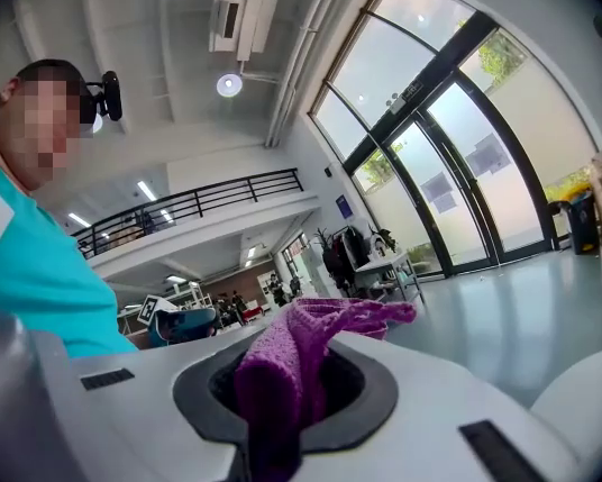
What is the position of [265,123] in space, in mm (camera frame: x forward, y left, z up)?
(4670, 1093, 3793)

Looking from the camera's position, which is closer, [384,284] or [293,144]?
[384,284]

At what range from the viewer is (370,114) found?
257.1 cm

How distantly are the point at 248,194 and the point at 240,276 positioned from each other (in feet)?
12.232

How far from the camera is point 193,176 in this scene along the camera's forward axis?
353.7 centimetres

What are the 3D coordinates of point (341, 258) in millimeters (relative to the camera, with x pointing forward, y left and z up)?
(3368, -831, -364)

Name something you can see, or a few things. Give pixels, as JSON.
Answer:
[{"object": "cloth", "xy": [304, 355]}]

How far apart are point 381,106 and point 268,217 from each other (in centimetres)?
309.7

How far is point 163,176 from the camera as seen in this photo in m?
3.795

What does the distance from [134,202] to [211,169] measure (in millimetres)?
3517

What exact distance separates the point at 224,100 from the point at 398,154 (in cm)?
450.8

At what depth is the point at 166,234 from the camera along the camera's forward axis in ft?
9.096

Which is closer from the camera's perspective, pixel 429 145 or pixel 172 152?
pixel 429 145

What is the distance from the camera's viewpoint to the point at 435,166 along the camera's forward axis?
2.025 m

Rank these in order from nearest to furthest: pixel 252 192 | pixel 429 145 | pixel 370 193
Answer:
pixel 429 145 → pixel 370 193 → pixel 252 192

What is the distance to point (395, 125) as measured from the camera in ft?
7.337

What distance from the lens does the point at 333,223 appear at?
401.0 cm

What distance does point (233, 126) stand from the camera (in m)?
4.219
